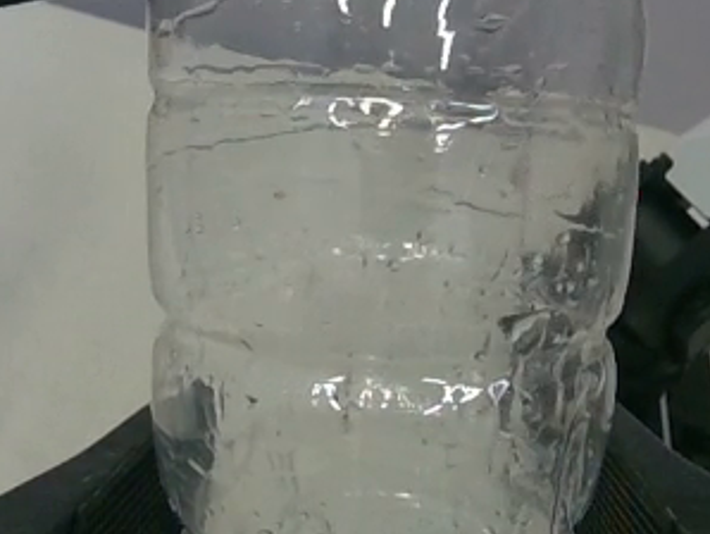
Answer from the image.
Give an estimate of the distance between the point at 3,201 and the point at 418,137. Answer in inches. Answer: 20.5
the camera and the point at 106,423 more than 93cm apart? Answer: No
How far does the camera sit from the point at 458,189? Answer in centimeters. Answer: 10.4
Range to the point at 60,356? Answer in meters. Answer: 0.505
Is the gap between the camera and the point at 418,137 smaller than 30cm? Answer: Yes
